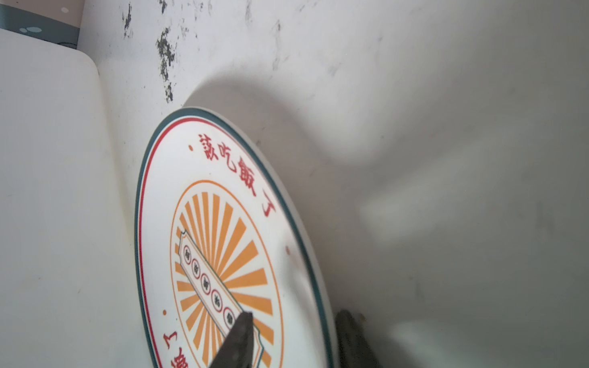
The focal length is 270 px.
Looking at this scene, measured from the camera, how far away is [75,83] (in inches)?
11.01

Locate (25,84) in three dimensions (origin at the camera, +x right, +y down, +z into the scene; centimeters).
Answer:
(-24.5, -8.6, 24.4)

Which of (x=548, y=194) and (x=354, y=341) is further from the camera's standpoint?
(x=354, y=341)

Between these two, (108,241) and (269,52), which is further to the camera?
(108,241)

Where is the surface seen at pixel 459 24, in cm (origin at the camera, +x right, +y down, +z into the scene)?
(4.1, -3.7, 6.5)

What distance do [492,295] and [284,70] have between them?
95mm

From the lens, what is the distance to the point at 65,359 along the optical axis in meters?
0.197

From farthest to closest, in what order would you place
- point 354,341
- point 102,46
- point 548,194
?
point 102,46
point 354,341
point 548,194

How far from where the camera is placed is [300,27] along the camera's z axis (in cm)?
10.0

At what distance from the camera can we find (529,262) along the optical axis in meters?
0.062

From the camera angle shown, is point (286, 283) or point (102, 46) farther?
point (102, 46)

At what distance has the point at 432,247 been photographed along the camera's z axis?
7.5cm

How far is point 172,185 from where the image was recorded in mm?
161

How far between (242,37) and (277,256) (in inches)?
3.70

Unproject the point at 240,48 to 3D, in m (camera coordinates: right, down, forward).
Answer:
(-0.025, -0.060, 0.126)

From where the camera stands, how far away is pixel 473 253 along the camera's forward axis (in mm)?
69

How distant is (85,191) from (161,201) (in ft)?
0.422

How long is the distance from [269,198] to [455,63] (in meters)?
0.069

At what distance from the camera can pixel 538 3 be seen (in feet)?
0.181

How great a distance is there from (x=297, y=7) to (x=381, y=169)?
2.59 inches

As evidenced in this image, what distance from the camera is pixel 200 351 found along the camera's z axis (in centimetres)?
16.7

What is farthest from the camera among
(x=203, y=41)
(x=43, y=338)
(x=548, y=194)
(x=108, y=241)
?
(x=108, y=241)
